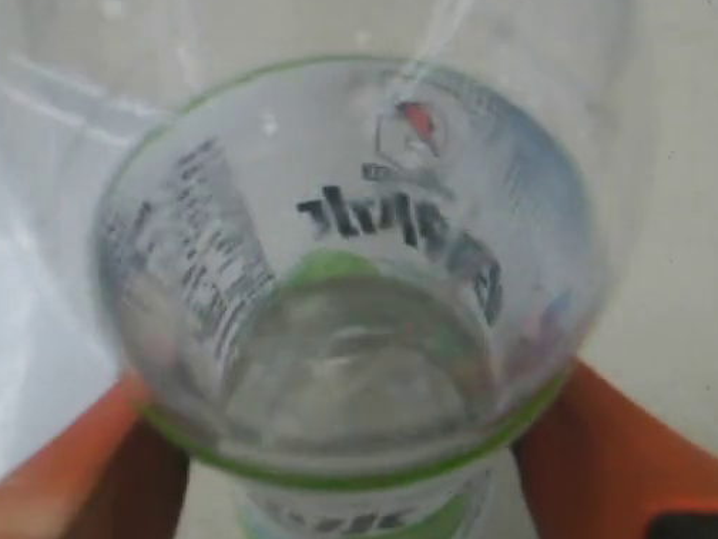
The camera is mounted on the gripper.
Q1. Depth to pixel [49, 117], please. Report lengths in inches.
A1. 11.2

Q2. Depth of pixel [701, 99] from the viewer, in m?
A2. 0.305

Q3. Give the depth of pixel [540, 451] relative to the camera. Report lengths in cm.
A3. 11.0

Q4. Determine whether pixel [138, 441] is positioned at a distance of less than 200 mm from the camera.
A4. Yes.

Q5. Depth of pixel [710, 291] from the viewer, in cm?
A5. 26.3

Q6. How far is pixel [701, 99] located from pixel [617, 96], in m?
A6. 0.036

